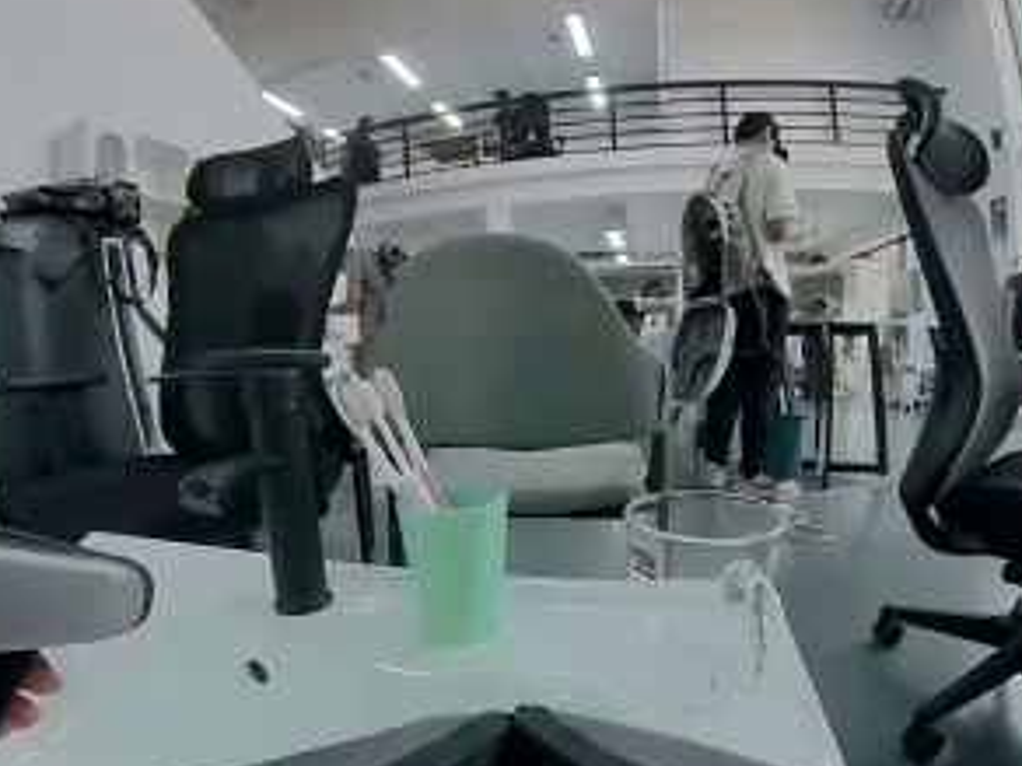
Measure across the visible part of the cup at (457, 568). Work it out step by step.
Physical size ~ 5.6 cm
Edges: (411, 568), (502, 568)
Apparent size = 502 - 411 = 91 px
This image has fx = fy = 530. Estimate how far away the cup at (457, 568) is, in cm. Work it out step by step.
Distance = focal length * physical size / apparent size = 530 * 5.6 / 91 = 32.6 cm
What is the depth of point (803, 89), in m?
4.52
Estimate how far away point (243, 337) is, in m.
1.02
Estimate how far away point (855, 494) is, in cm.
210.1
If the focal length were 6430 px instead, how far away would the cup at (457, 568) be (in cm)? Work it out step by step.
Distance = focal length * physical size / apparent size = 6430 * 5.6 / 91 = 395.7 cm
